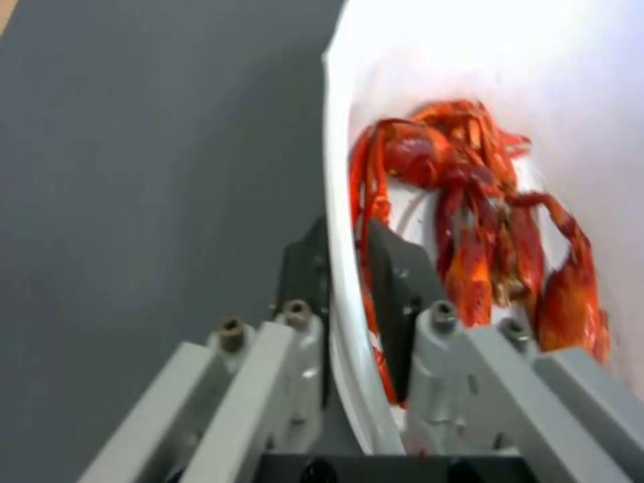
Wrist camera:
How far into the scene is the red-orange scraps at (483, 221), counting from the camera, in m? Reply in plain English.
In this image, the depth of the red-orange scraps at (483, 221) is roughly 0.17 meters.
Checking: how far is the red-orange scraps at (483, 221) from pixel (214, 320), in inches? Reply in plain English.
The Euclidean distance from the red-orange scraps at (483, 221) to pixel (214, 320) measures 6 inches.
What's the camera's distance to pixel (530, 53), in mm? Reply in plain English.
The range from the camera to pixel (530, 53) is 178 millimeters.
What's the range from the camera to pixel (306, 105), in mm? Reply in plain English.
The depth of pixel (306, 105) is 221 millimeters.
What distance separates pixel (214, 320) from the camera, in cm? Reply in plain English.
Measured from the camera, pixel (214, 320) is 17 centimeters away.
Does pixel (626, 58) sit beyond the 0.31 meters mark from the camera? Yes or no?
No
